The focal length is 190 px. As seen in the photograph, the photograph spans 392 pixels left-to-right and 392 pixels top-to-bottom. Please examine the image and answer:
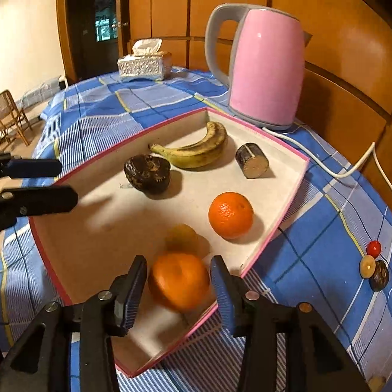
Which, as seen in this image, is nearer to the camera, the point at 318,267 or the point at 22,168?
the point at 22,168

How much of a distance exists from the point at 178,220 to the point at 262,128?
0.254 metres

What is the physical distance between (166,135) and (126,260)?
181 mm

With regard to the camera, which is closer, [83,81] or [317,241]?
[317,241]

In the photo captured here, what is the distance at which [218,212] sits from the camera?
0.148 metres

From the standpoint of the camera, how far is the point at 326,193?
0.721 feet

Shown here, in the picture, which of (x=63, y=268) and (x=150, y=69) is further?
(x=150, y=69)

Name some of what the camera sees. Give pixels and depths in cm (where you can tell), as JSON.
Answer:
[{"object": "dark brown fruit", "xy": [148, 173], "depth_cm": 17.2}, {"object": "small yellow-green fruit", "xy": [182, 237], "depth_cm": 13.8}, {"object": "pink kettle", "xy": [267, 66], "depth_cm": 24.1}, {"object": "spotted banana", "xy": [197, 148], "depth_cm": 21.0}, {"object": "short wooden cylinder", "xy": [252, 160], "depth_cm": 20.0}, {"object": "pink-edged white tray", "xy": [281, 208]}]

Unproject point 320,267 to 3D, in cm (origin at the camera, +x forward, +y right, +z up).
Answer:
(15.5, 13.6, -7.1)

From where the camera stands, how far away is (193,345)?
103 mm

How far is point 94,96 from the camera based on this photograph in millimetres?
422

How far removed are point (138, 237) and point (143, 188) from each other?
0.046 meters

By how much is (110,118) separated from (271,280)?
0.369 meters

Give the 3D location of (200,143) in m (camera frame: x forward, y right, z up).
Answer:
(0.217, 0.006, 0.063)

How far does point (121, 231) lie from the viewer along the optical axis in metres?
0.159

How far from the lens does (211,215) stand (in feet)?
0.510

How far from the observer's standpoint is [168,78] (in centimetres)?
54.5

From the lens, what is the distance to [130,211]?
0.572ft
